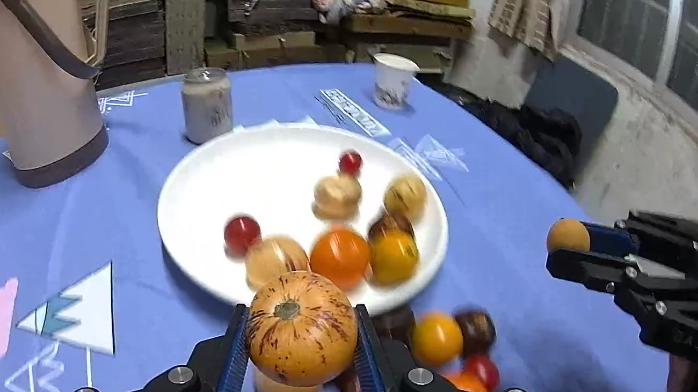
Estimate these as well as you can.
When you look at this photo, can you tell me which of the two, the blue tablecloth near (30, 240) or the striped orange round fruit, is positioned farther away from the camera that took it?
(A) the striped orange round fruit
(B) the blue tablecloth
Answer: B
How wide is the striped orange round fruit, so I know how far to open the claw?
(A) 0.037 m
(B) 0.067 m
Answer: A
